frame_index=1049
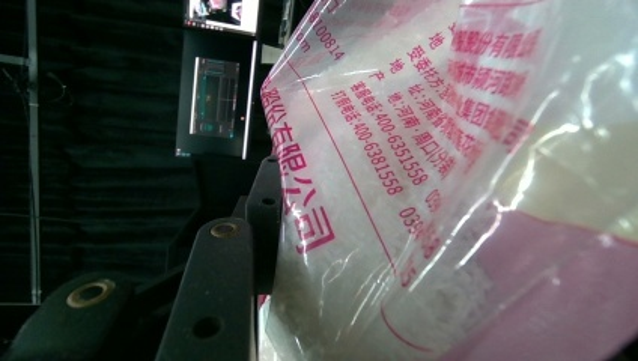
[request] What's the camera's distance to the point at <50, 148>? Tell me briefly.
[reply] 1.83 meters from the camera.
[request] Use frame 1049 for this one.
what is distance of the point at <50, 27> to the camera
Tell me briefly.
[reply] 1.69 meters or so.
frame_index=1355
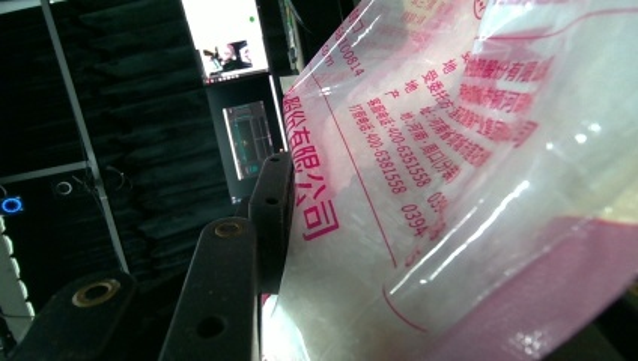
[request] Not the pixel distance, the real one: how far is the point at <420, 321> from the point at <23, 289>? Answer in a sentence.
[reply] That's roughly 2.79 meters.
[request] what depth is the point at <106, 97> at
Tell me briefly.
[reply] 1.87 meters from the camera.
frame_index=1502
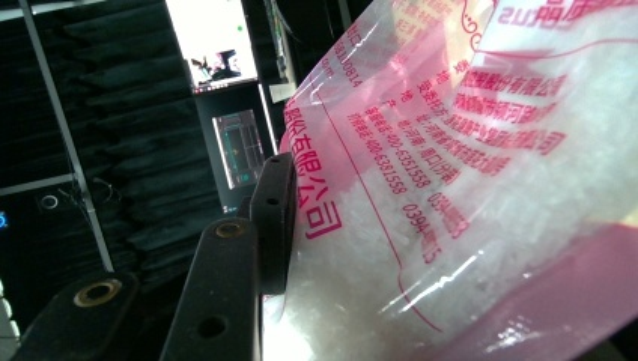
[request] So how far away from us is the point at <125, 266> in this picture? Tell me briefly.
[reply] Roughly 2.02 meters.
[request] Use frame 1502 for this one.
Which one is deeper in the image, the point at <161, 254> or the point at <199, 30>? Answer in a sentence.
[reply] I think the point at <161, 254>.
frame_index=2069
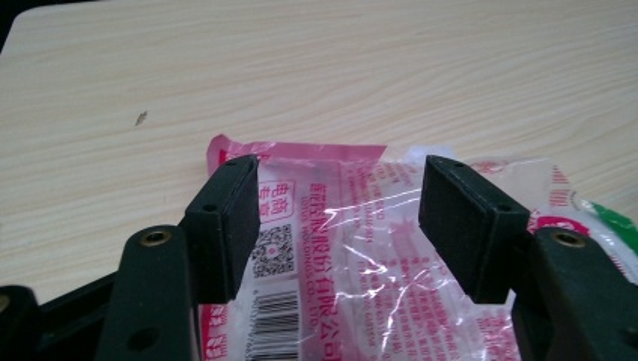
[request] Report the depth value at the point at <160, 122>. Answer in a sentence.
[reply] It's 0.24 meters away.
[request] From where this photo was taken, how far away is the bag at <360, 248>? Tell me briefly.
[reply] Looks like 0.15 meters.
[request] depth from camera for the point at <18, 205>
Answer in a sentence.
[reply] It's roughly 0.19 meters from the lens.
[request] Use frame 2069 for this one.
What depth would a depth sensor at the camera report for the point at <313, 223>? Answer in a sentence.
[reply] The depth is 0.15 meters.
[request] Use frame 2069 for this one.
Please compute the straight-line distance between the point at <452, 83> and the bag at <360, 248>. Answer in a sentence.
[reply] They're about 0.21 meters apart.
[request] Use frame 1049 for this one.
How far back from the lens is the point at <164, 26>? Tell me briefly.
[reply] Approximately 1.72 meters.
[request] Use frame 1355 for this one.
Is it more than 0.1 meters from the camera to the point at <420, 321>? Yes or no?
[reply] no
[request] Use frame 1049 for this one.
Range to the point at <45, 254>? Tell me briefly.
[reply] Depth: 1.97 meters.
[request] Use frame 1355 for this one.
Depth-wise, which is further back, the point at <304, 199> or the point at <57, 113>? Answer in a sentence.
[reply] The point at <57, 113> is more distant.
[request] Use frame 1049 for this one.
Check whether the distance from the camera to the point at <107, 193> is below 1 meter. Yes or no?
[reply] no
